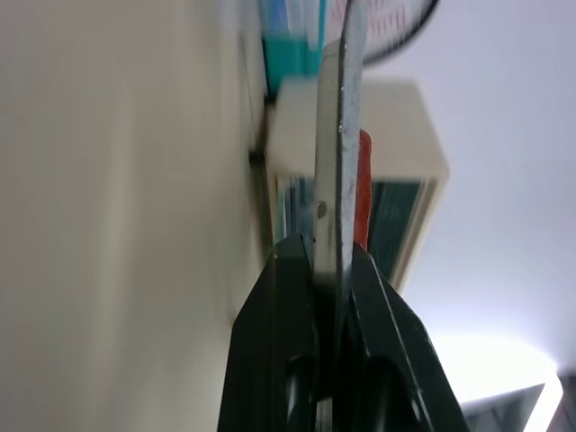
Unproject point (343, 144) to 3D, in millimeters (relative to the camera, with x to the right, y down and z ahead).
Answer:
(9, -12, 59)

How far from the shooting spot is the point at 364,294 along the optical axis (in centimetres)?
6.4

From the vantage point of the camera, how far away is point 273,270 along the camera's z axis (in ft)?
0.233

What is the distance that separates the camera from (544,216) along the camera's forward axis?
2.573 ft

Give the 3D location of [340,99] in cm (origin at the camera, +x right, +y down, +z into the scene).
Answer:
(0.9, -2.0, 5.9)

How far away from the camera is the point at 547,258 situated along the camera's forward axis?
826 millimetres

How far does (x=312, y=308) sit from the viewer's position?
0.061m

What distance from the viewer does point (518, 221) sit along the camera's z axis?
78.8 centimetres

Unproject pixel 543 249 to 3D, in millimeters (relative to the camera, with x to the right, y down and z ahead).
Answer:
(592, 75, 815)

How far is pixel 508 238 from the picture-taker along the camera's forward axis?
2.637ft

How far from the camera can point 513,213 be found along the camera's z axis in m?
0.781

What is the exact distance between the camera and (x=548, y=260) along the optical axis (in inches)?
32.61
